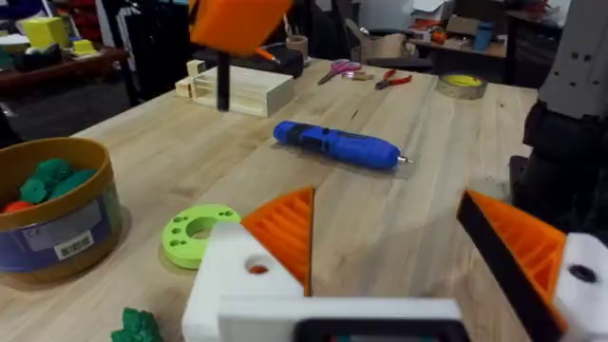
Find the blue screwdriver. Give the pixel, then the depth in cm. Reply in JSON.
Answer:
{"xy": [338, 147], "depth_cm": 52.2}

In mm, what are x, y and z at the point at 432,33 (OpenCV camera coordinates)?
(725, -778, 1910)

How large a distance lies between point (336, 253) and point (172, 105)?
1.674 ft

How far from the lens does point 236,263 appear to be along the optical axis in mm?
133

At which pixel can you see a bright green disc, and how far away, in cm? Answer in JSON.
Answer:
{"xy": [198, 236], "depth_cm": 39.8}

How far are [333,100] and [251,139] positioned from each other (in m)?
0.25

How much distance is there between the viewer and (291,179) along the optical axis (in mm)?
501

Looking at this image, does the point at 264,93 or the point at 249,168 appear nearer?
the point at 249,168

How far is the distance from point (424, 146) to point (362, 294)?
1.100ft

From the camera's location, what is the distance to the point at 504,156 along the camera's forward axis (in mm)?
567

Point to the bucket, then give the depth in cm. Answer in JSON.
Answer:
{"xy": [52, 218], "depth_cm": 30.2}

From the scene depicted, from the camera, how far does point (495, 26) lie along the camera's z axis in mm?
1985

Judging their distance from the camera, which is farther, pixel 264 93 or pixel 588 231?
pixel 264 93

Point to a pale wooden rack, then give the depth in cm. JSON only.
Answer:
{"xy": [237, 87], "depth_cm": 69.6}

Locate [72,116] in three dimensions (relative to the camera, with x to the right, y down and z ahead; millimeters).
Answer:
(-1807, -460, 2731)

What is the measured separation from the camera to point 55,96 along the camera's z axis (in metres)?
3.07

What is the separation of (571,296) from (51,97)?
3792mm

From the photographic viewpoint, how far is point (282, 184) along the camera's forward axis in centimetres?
49.0

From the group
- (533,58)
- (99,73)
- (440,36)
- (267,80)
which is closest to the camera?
(267,80)

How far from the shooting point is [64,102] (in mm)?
2971

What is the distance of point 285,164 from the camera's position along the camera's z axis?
0.53 metres
